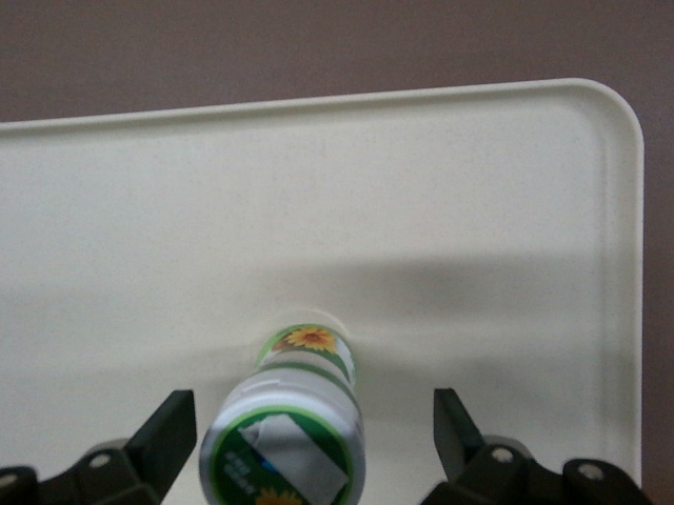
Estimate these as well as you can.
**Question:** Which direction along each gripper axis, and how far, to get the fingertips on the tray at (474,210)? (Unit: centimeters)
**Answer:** 7.6 centimetres to the right, 6.8 centimetres up and 5.8 centimetres forward to get there.

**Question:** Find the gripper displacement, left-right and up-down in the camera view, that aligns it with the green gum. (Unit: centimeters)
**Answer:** It needs 0.6 centimetres to the left and 0.2 centimetres down.

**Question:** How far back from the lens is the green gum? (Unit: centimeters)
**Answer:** 12.7 centimetres or so.

